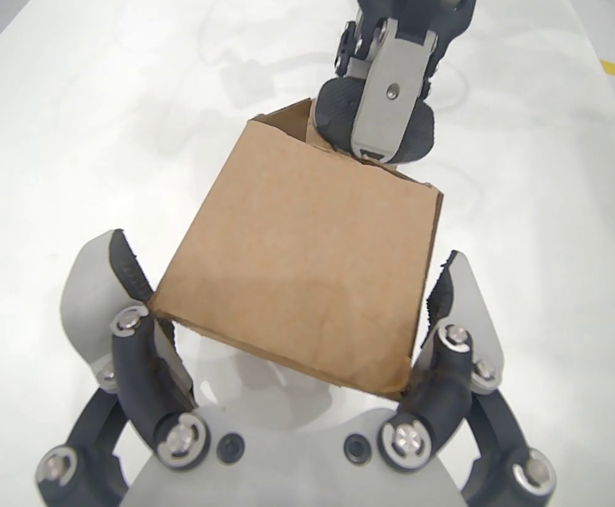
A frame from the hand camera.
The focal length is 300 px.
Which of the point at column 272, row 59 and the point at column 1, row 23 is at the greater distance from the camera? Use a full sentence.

Of the point at column 272, row 59 and the point at column 1, row 23, the camera is farther from the point at column 1, row 23.

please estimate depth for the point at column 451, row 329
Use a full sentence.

The photo places the point at column 451, row 329 at a depth of 8.8 cm.

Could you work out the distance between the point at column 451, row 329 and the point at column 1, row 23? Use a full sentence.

The segment joining the point at column 451, row 329 and the point at column 1, row 23 has a length of 183.2 cm.

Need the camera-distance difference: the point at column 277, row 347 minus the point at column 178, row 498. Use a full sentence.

Along the optical axis, the point at column 277, row 347 lies beyond the point at column 178, row 498 by 3.6 cm.

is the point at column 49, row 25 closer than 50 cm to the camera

Yes.

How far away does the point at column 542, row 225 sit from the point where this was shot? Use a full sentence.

The range from the camera to the point at column 542, row 225 is 21.9 cm.

